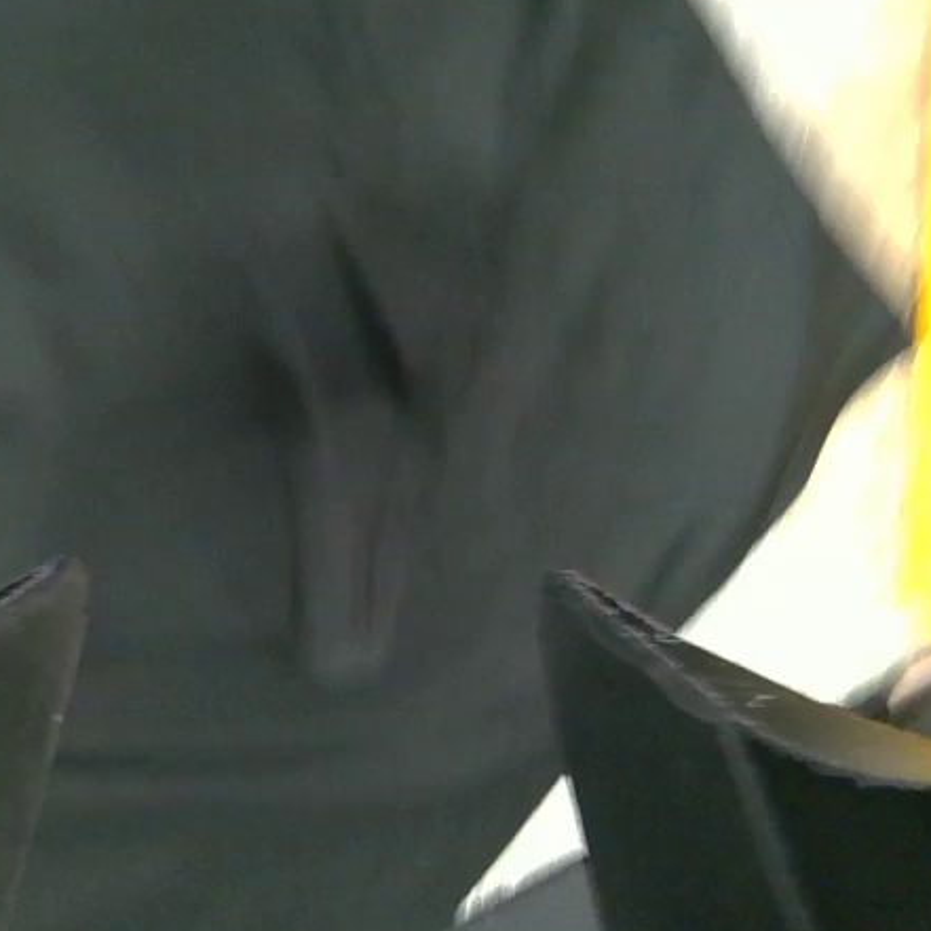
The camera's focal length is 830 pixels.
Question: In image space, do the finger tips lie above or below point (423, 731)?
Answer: above

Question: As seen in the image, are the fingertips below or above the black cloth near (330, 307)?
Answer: below

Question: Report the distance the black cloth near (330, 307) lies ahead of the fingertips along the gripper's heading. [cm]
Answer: 12.1 cm

